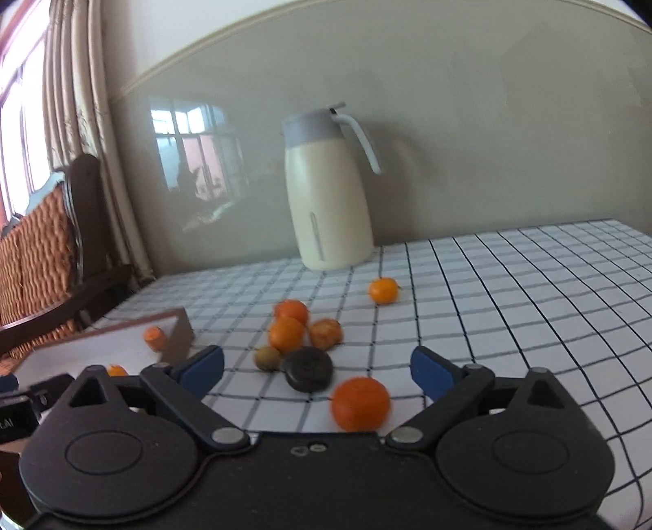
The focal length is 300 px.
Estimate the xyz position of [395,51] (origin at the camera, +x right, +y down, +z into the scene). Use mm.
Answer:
(151, -440, 460)

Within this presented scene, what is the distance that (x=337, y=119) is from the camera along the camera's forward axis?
44.1cm

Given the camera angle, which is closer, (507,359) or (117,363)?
(507,359)

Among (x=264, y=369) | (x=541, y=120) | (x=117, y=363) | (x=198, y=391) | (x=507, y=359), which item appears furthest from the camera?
(x=541, y=120)

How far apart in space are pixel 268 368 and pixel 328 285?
20.8 centimetres

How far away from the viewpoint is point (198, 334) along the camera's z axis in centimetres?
39.5

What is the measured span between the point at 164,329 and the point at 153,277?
19.34 inches

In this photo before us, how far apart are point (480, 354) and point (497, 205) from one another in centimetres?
41.8

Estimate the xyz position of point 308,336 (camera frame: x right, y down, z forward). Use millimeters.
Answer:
(-12, 66, 330)

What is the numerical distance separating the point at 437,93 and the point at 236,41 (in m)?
0.450

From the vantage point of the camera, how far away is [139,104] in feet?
2.001

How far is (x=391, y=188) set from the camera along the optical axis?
1.866 feet

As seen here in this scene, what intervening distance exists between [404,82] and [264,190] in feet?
1.217

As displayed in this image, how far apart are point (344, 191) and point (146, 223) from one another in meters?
0.579

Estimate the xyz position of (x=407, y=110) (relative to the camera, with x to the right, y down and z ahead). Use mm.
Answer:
(171, -319, 504)

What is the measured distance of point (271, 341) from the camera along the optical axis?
11.74 inches

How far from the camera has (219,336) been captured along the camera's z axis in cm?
37.9

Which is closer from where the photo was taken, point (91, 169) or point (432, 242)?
point (432, 242)

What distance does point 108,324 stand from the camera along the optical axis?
49.3 cm

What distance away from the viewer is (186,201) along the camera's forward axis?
2.237 feet

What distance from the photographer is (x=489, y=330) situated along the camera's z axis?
0.265 metres

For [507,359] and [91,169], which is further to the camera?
[91,169]

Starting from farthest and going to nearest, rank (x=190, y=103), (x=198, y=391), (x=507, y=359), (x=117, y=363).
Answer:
(x=190, y=103)
(x=117, y=363)
(x=507, y=359)
(x=198, y=391)
